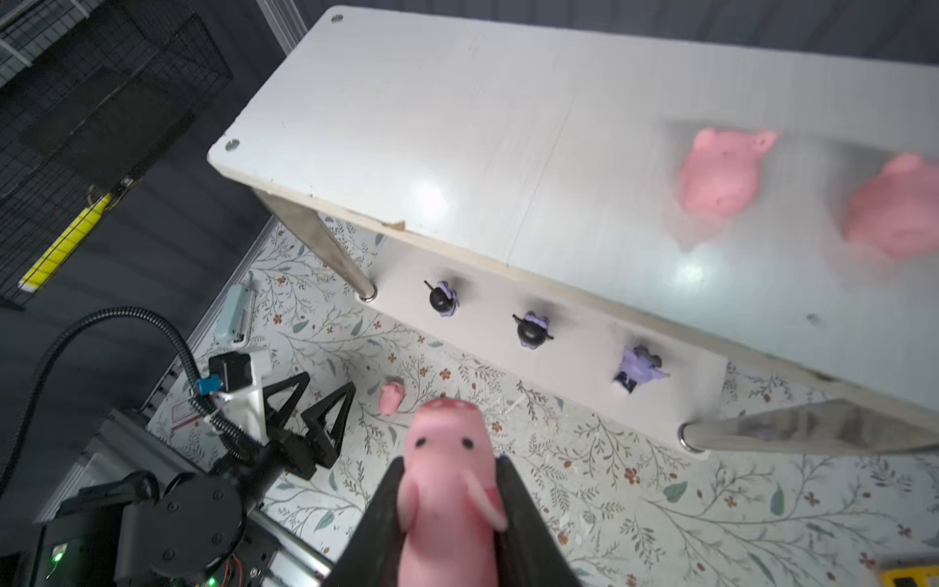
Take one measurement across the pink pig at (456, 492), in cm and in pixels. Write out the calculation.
Actual span: about 2.3 cm
Edges: (398, 492), (497, 492)
Span in pixels = 497 - 398 = 99 px
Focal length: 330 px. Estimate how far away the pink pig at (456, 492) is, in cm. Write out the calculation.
Distance = focal length * actual span / span in pixels = 330 * 2.3 / 99 = 7.7 cm
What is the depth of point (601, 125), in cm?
21.3
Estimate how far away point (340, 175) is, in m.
0.233
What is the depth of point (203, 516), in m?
0.243
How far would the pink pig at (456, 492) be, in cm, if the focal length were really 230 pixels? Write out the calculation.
Distance = focal length * actual span / span in pixels = 230 * 2.3 / 99 = 5.3 cm
